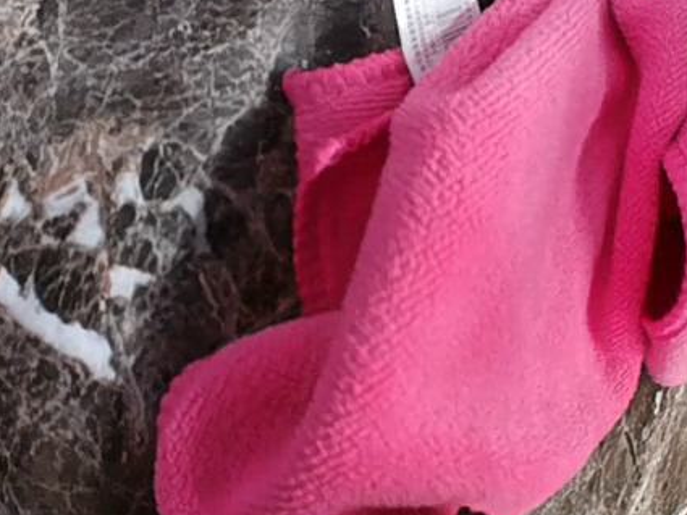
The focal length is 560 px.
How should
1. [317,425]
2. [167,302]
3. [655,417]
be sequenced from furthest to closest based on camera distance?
1. [655,417]
2. [167,302]
3. [317,425]

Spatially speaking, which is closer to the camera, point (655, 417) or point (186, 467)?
point (186, 467)

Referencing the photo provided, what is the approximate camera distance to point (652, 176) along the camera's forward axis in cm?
10.5

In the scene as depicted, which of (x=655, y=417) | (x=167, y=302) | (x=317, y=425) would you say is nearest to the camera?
(x=317, y=425)

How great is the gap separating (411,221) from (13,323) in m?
0.066

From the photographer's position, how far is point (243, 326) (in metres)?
0.099

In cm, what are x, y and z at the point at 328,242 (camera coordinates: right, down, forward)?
(-0.3, -0.3, 9.6)

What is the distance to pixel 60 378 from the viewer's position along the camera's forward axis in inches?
3.28

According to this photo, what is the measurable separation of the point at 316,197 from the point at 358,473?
1.79 inches

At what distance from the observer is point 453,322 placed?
0.259 ft

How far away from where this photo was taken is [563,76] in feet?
0.301

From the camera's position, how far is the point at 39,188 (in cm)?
8.2

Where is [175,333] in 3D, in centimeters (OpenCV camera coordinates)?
(-2.9, 1.3, 9.3)

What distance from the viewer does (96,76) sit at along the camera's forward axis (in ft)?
0.281

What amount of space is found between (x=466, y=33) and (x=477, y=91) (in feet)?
0.068

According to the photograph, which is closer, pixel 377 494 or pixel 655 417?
pixel 377 494

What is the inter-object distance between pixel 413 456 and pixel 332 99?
0.061 metres

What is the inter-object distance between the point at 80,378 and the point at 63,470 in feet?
0.056

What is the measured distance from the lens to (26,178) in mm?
81

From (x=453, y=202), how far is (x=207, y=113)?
1.86 inches

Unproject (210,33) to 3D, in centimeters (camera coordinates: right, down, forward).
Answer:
(-2.5, -4.2, 9.5)

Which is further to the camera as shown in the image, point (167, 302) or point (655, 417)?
point (655, 417)

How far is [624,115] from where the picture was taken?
107mm
